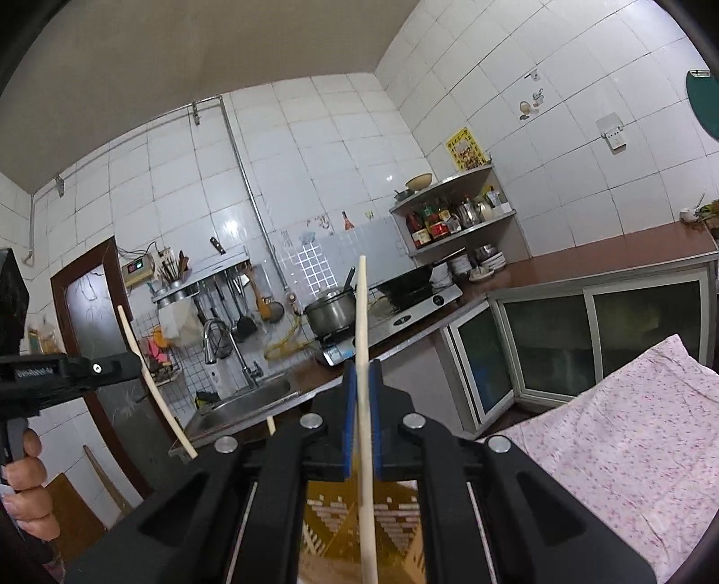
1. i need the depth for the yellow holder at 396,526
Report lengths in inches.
7.5
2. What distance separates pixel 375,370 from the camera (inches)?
4.4
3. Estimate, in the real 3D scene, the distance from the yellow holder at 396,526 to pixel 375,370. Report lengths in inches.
8.0
